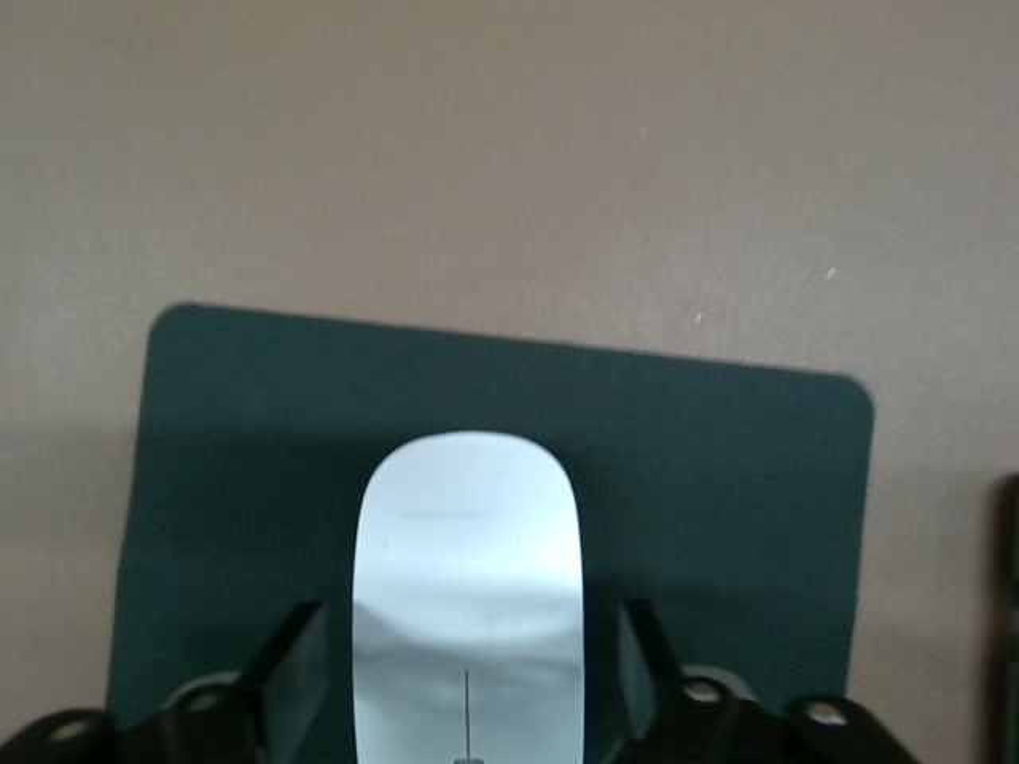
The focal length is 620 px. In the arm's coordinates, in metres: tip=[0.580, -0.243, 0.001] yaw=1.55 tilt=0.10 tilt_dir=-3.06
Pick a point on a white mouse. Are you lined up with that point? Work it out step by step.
White mouse: pixel (465, 575)
Going straight down, the gripper lands at: (475, 622)
Offset right in the image ≈ -0.001 m
Offset up in the image ≈ 0.017 m
Image right, in the arm's axes = (cos(yaw), sin(yaw)) = (cos(1.55), sin(1.55)) = (0.021, 1.000)
Image up, in the arm's axes = (-sin(yaw), cos(yaw)) = (-1.000, 0.021)
Move = offset right · image right + offset up · image up = -0.001 · (0.021, 1.000) + 0.017 · (-1.000, 0.021) = (-0.017, -0.001) m
New position = tip + move = (0.580, -0.243) + (-0.017, -0.001) = (0.563, -0.244) m
Distance to move = √((-0.017)² + (-0.001)²) = 0.017 m
Lined up (within 0.02 m)? 0.017 < 0.02, so yes
